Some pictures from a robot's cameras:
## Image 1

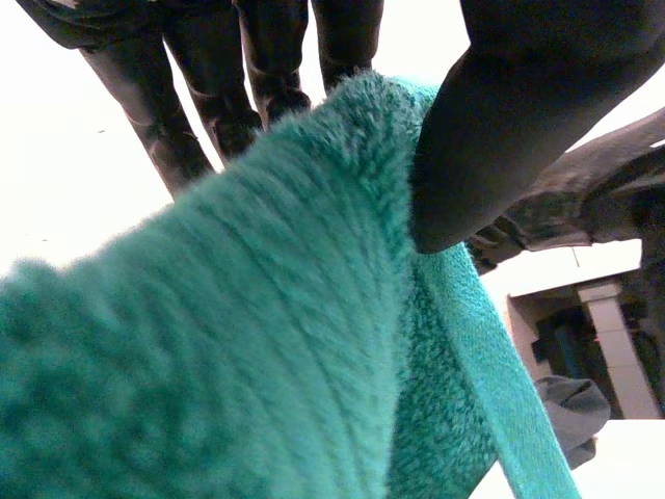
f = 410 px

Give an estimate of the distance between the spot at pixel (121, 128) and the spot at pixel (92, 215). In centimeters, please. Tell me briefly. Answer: Straight line: 16.1 centimetres.
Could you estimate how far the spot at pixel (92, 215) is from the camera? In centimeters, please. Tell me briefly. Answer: Somewhere near 57.9 centimetres.
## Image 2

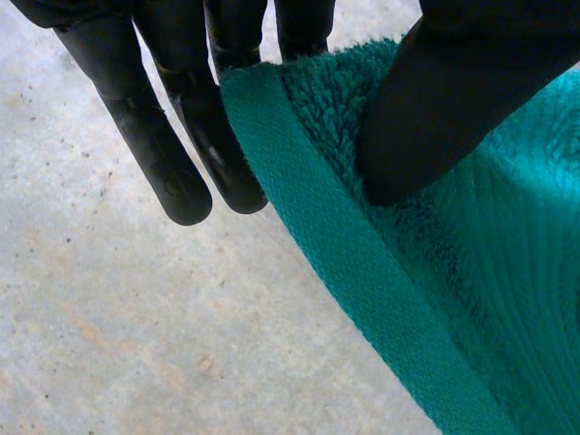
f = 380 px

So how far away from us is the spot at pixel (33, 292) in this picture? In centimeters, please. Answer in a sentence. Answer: Its depth is about 65.1 centimetres.
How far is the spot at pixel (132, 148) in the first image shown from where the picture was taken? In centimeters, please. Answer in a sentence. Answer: It's roughly 65.1 centimetres from the lens.
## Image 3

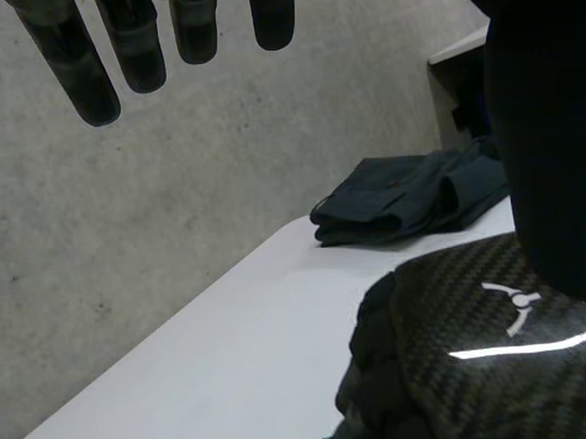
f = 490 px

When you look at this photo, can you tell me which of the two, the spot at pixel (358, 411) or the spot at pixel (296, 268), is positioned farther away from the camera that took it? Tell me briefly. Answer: Farther: the spot at pixel (296, 268)
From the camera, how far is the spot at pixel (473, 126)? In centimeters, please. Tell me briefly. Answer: 186.4 centimetres, roughly.
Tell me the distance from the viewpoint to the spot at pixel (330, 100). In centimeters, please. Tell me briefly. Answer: Roughly 118.9 centimetres from the viewpoint.
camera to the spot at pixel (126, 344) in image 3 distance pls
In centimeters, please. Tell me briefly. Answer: About 68.5 centimetres from the camera.
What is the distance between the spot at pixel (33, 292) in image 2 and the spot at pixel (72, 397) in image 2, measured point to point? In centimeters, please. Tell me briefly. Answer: About 19.1 centimetres.
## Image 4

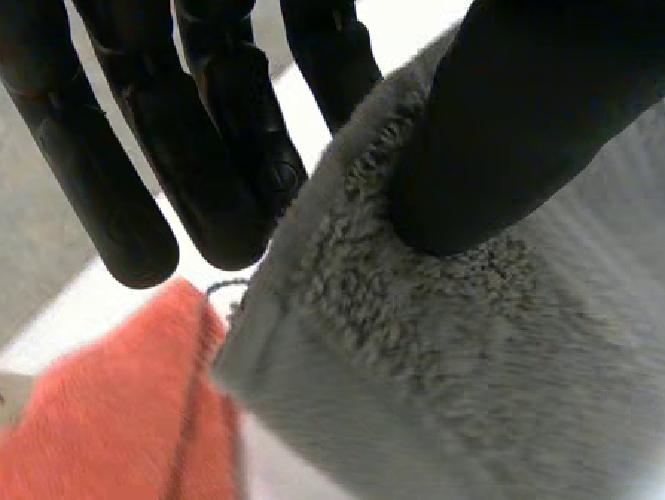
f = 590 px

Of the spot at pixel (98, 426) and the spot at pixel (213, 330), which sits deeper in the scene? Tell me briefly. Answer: Looks like the spot at pixel (213, 330).
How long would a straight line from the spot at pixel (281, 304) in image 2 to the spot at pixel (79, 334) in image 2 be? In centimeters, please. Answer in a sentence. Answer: It's about 34.6 centimetres.
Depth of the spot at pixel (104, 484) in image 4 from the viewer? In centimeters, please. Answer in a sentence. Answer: I'd estimate 21.1 centimetres.
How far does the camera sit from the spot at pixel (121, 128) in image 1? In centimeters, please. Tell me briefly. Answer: 64.7 centimetres, roughly.
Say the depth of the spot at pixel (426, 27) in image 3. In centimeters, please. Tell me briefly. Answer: Somewhere near 173.8 centimetres.
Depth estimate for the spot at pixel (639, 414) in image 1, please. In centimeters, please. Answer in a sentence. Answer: It's 126.6 centimetres away.
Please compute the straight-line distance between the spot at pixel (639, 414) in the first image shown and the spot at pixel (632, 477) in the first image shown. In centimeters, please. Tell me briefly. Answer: Approximately 120.3 centimetres.
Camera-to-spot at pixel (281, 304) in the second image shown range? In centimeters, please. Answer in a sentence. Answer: It's roughly 69.1 centimetres from the lens.
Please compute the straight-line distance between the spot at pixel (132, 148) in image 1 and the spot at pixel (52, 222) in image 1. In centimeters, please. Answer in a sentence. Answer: That's roughly 17.6 centimetres.
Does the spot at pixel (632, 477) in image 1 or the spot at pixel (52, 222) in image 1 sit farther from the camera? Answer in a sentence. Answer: The spot at pixel (52, 222) in image 1 lies farther out.
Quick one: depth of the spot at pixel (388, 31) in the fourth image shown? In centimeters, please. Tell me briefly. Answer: Around 59.6 centimetres.
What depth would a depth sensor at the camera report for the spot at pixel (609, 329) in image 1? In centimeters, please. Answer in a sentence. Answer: It's 134.2 centimetres away.
